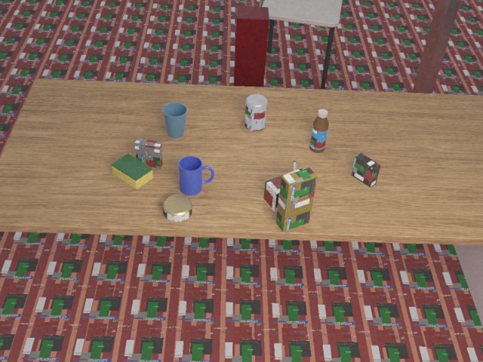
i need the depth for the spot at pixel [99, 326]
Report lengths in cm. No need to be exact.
About 233 centimeters
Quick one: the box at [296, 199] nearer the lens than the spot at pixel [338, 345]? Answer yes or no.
Yes
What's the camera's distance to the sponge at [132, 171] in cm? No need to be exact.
About 184 centimeters
